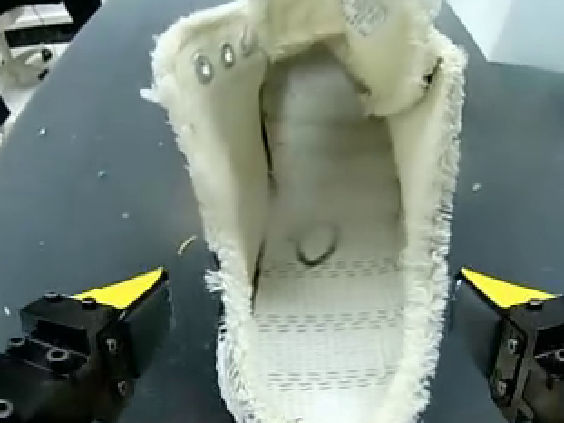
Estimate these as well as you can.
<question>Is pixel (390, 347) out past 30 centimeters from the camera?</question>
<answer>no</answer>
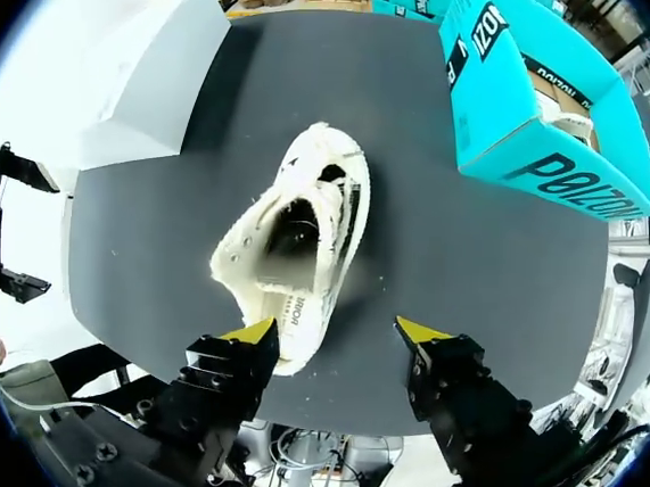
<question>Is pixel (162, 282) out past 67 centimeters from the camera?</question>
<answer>no</answer>
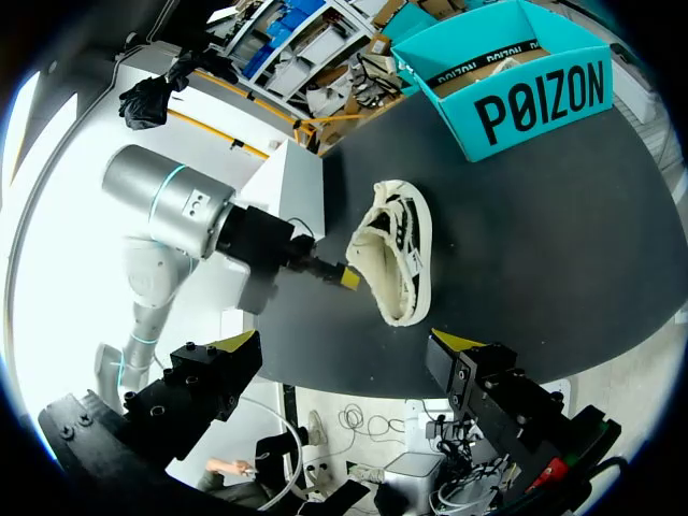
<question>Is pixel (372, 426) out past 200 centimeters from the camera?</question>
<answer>no</answer>
